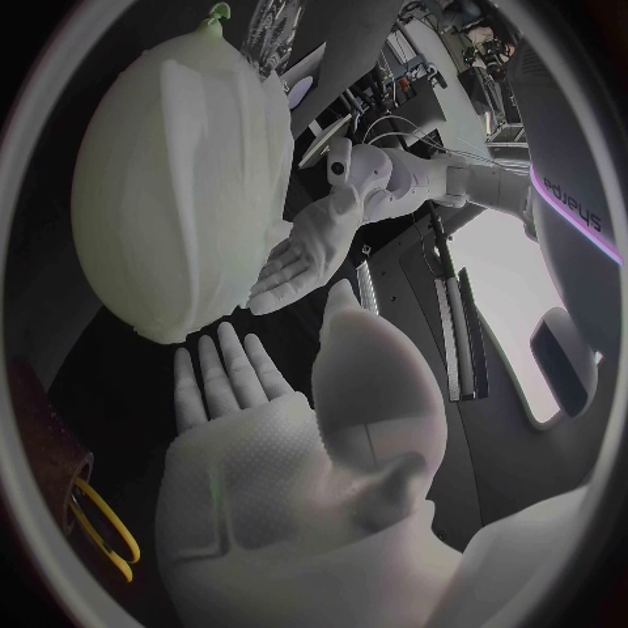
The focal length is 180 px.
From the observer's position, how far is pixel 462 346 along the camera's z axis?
44.4cm

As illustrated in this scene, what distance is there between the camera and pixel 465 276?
0.467 metres

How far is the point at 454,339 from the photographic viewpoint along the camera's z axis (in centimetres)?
47.5

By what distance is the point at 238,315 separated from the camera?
27.94 inches

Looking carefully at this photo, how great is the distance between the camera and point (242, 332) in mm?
686
